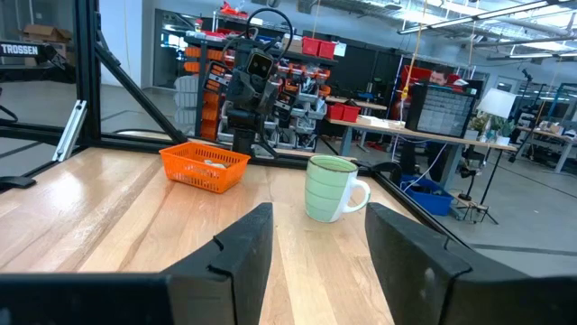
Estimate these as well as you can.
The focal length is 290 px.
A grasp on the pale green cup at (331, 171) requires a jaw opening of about 106 mm.
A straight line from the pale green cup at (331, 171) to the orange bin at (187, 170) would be 272 mm long.
